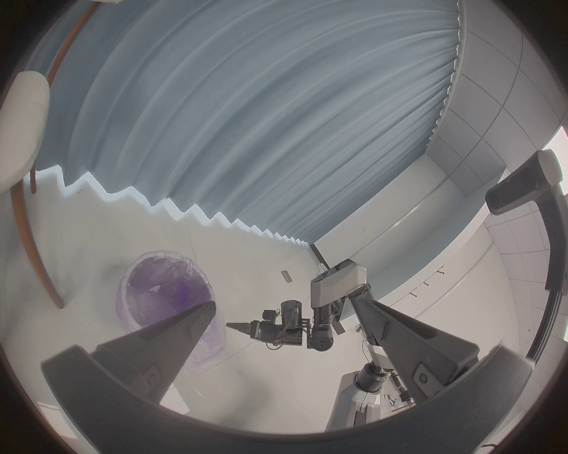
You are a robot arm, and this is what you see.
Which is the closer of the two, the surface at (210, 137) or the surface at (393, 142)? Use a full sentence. When the surface at (210, 137) and the surface at (393, 142) are compared by distance to the camera, the closer is the surface at (210, 137).
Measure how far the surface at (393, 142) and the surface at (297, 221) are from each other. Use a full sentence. The straight-line distance between the surface at (393, 142) and the surface at (297, 221) is 129.4 cm.
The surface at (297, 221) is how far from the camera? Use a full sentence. The surface at (297, 221) is at a depth of 166.4 cm.
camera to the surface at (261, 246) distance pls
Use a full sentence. From the viewpoint of this photo, the surface at (261, 246) is 130.5 cm away.
